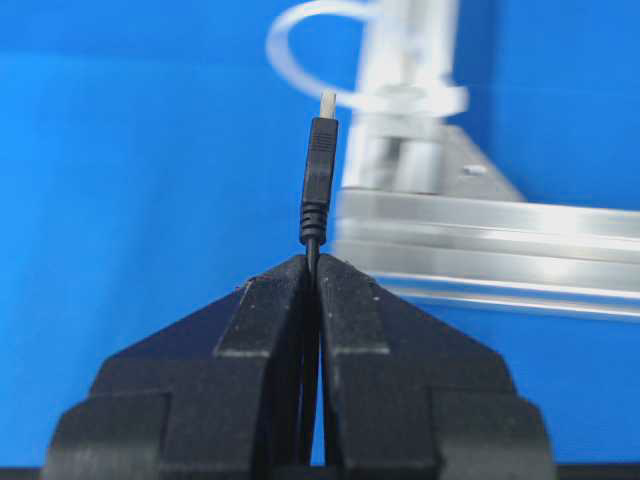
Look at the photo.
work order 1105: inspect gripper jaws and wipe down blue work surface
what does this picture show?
a black gripper holding a slim black piece with a light tip over a blue surface, with blurry metal and white parts behind it.

From this vantage point, how far off is the point at (320, 170)? No need to be exact.
16 centimetres

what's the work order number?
1105

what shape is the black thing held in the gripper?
long and thin, like a rod

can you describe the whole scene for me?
a black gripper reaches up from the bottom of the view, with a thin black piece with a pale tip held upright between its jaws. behind it is a bright blue surface with a blurry silver metal bar and a white and clear fixture. a loop of white tubing or cable curves out near the top.

What's the range from the camera to pixel (532, 427)? No need to be exact.
7 centimetres

